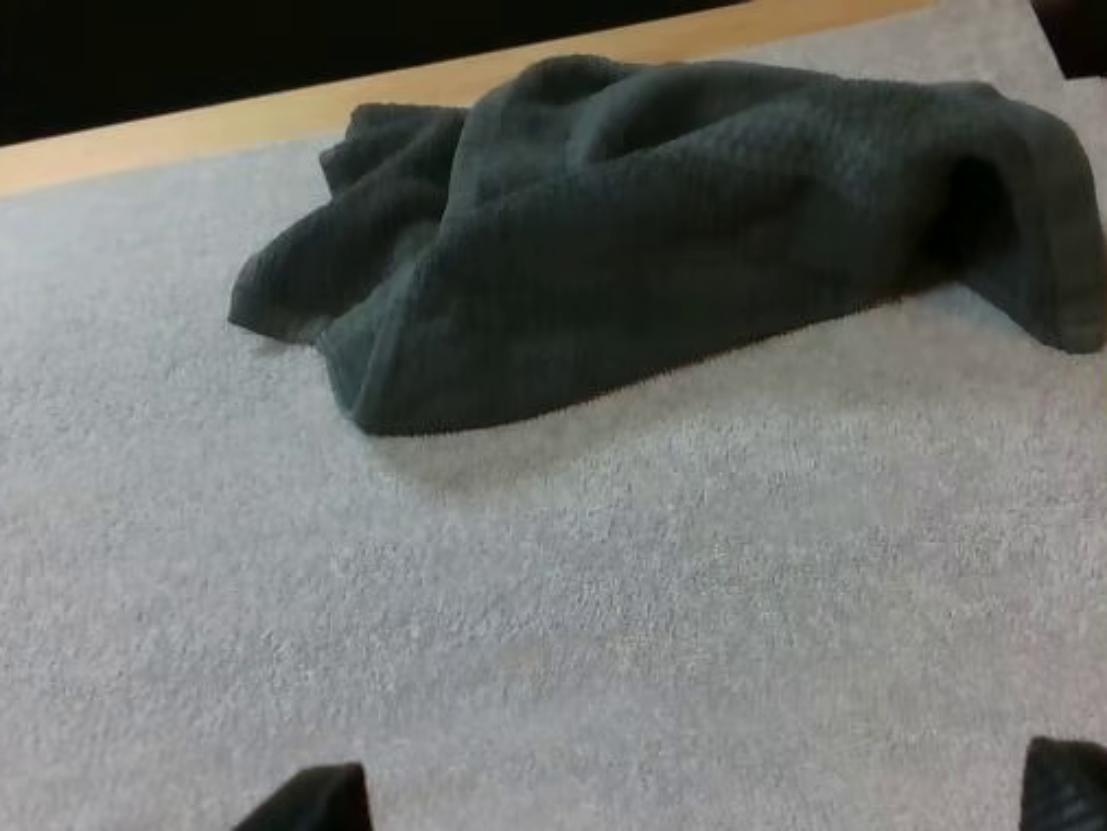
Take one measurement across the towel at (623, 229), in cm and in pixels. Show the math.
True span: about 34.4 cm
Edge pixels: (236, 278), (1090, 172)
Apparent span = sqrt((1090 - 236)^2 + (278 - 172)^2) = 861 px
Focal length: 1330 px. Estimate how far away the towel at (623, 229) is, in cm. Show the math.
Depth = focal length * true span / apparent span = 1330 * 34.4 / 861 = 53.1 cm
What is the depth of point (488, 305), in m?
0.505
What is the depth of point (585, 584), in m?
0.446
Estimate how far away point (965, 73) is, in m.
0.614
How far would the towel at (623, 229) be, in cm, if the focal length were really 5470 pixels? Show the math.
Depth = focal length * true span / apparent span = 5470 * 34.4 / 861 = 218.5 cm
